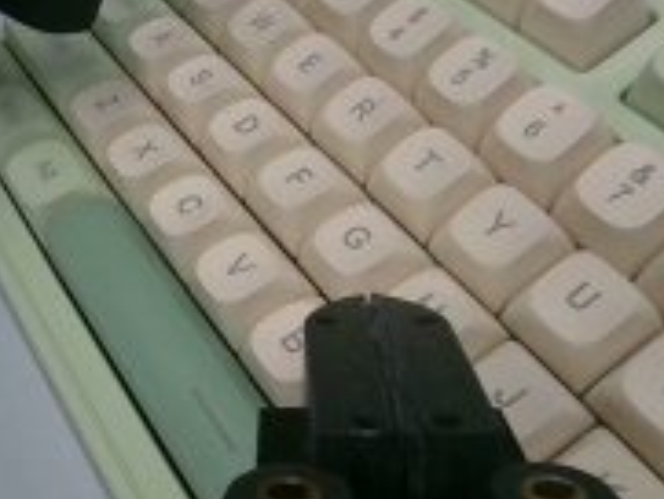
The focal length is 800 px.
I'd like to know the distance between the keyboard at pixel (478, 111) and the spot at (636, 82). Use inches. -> 1.1 inches
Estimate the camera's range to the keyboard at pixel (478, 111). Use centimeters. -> 14.8 centimeters
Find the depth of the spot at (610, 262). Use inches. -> 5.1 inches
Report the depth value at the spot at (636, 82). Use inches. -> 5.7 inches
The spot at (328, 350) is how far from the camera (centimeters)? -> 8.7 centimeters
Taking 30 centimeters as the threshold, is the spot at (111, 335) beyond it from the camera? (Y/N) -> N
